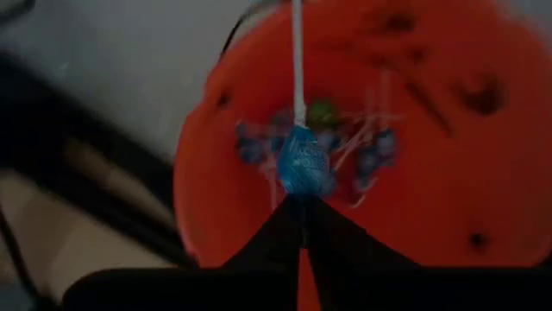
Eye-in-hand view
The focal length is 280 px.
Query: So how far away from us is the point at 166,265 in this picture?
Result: 0.28 m
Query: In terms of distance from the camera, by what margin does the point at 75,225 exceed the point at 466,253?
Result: 0.10 m
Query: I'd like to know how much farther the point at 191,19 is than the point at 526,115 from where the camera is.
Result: 0.09 m
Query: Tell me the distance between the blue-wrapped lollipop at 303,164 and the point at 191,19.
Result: 0.19 m
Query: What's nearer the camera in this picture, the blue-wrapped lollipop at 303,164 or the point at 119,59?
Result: the blue-wrapped lollipop at 303,164
